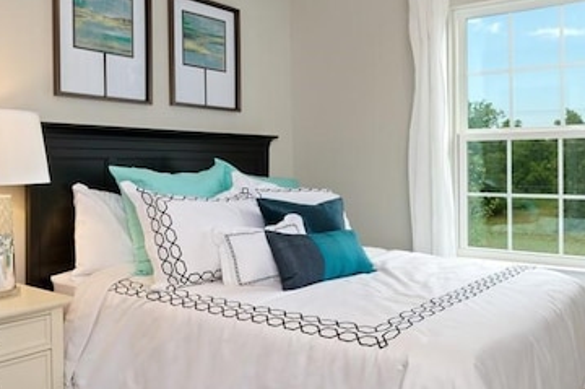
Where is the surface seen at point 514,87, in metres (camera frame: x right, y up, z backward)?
(1.26, 0.60, -3.74)

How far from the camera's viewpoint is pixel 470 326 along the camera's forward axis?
193 centimetres

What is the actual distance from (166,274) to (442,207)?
5.96 ft

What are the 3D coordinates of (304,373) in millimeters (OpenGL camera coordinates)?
(36, -527, -1875)

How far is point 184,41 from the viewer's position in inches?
147

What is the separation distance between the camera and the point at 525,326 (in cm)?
204

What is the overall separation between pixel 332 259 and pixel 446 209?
4.32 ft

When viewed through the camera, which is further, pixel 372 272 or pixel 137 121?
pixel 137 121

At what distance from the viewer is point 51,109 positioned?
3.09m

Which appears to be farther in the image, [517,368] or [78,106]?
[78,106]

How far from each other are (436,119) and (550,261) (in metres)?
1.02

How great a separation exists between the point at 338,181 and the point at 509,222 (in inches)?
44.6

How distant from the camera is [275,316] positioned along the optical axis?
2.10 metres

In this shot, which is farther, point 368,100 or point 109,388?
point 368,100

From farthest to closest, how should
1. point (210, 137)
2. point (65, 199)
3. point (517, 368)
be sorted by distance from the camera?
point (210, 137) > point (65, 199) > point (517, 368)

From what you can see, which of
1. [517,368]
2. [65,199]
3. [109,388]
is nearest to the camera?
[517,368]

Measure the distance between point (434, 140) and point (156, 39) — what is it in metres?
1.64

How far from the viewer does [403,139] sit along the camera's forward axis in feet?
13.2

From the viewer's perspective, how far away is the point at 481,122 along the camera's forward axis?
385 cm

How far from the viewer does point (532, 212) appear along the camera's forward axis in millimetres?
3659

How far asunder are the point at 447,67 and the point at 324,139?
0.93 meters

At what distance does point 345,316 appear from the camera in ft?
6.70

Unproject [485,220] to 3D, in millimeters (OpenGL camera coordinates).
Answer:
(1143, -157, -3843)
